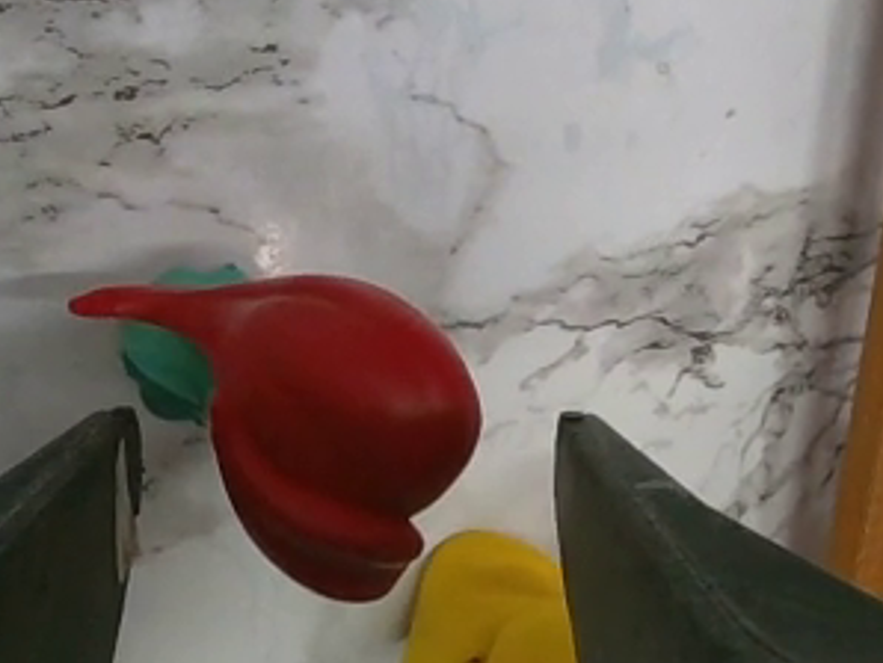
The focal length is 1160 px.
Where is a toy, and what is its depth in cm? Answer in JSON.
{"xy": [342, 415], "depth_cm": 13.4}
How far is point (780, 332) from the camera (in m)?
0.248
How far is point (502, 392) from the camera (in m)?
0.210
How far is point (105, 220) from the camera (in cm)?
16.0
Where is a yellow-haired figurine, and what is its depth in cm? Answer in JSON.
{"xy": [487, 611], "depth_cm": 20.3}
